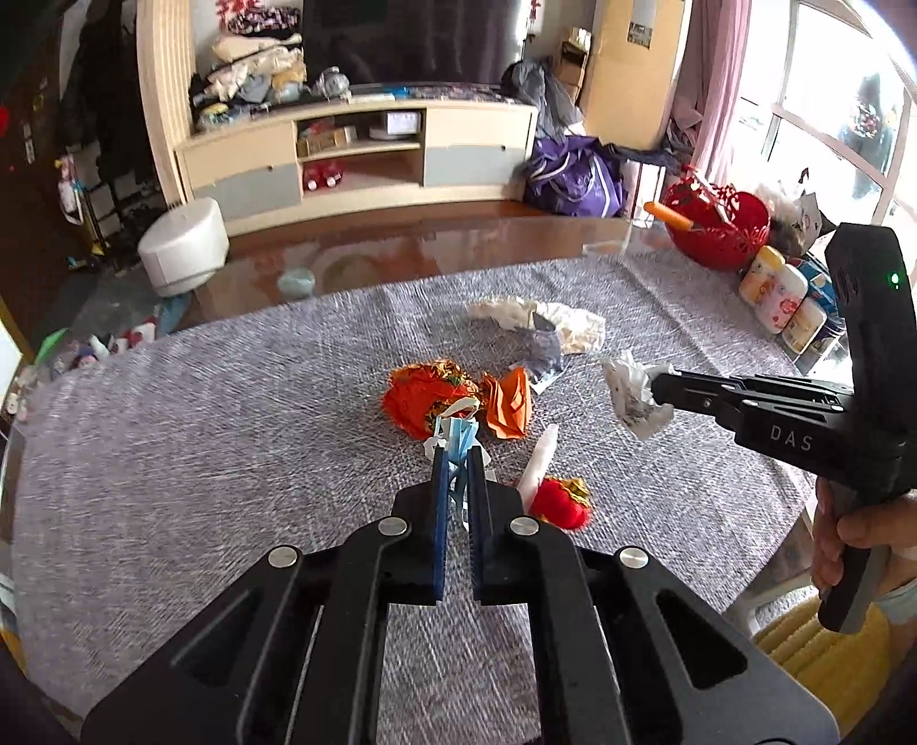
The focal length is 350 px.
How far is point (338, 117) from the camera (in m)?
1.105
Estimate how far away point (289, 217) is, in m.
1.226
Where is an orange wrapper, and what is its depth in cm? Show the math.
Position in the image: (508, 417)
Edge pixels: (505, 375), (511, 438)
Size in the image = sqrt((511 - 505)^2 + (438 - 375)^2) = 63 px
Real size ≈ 4.4 cm
Distance from the camera = focal length * real size / size in the image = 350 * 4.4 / 63 = 24.4 cm
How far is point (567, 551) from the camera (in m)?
0.064
